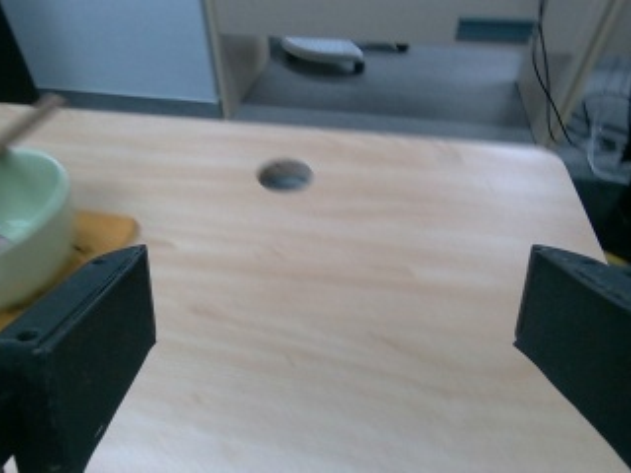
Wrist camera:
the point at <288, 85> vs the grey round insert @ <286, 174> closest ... grey round insert @ <286, 174>
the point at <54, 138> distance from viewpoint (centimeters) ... 43.2
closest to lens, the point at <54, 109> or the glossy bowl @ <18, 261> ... glossy bowl @ <18, 261>
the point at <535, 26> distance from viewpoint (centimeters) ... 125.7
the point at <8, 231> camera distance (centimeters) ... 30.5
